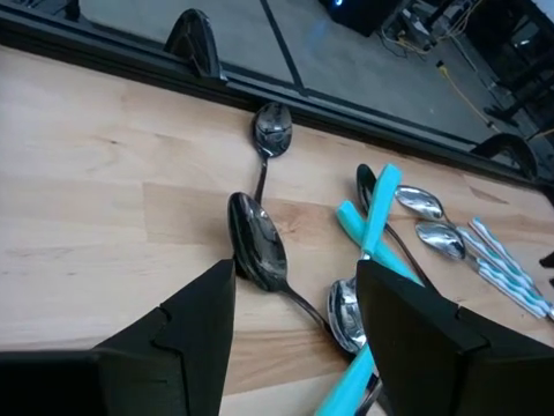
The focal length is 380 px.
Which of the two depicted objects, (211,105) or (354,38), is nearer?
(211,105)

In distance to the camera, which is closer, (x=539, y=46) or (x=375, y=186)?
(x=375, y=186)

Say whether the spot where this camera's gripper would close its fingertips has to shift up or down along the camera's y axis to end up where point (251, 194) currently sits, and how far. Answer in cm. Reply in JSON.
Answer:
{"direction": "up", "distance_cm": 3.0}

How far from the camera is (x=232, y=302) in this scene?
0.10 m

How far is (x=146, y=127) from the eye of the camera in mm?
259

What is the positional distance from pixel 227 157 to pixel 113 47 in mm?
111

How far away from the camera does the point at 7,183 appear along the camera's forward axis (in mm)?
187

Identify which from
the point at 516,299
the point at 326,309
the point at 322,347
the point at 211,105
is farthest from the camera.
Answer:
the point at 516,299

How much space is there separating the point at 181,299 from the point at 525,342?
6.3cm

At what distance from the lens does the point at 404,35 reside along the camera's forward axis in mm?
3955

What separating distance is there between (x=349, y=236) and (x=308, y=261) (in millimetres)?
59

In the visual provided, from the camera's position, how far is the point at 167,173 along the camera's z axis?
0.25 meters

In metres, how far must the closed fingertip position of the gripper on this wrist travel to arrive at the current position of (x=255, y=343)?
0.12

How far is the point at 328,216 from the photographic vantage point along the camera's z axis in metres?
0.32

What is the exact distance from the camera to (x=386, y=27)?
3633 mm

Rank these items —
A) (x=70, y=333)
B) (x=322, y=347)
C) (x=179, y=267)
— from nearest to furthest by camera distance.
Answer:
(x=70, y=333), (x=179, y=267), (x=322, y=347)

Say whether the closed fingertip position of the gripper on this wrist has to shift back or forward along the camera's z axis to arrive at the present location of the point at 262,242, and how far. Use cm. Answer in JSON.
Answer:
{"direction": "forward", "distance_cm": 12.2}

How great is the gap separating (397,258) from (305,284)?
104 mm

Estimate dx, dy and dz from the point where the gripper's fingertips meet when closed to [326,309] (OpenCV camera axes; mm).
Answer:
(28, 50, 151)

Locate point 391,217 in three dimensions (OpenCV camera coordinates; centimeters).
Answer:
(11.3, 1.0, 37.2)

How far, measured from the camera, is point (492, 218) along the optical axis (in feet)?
1.67

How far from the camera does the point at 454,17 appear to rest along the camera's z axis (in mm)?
4811

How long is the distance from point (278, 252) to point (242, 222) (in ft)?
0.12

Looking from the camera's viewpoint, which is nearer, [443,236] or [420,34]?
[443,236]

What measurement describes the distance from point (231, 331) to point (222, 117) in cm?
24.3

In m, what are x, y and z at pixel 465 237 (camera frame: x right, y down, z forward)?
(0.215, 0.034, 0.432)

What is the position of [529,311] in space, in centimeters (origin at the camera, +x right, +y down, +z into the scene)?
(28.0, 11.5, 42.2)
